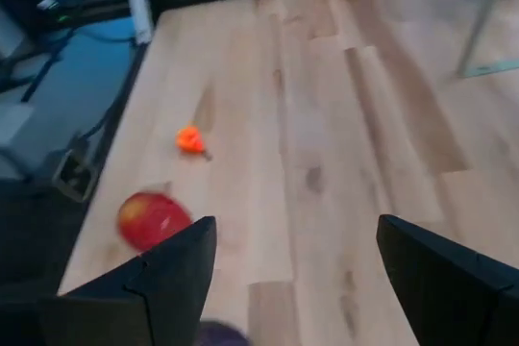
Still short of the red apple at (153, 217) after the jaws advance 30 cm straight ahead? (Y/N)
N
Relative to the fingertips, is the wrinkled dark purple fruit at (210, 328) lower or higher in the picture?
lower
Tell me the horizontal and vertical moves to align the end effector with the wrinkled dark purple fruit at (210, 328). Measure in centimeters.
left 6.3 cm and down 15.2 cm
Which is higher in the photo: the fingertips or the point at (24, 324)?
the fingertips
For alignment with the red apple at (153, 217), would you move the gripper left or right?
left
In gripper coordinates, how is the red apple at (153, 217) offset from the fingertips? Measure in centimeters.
left 11.2 cm, down 7.0 cm and forward 13.5 cm
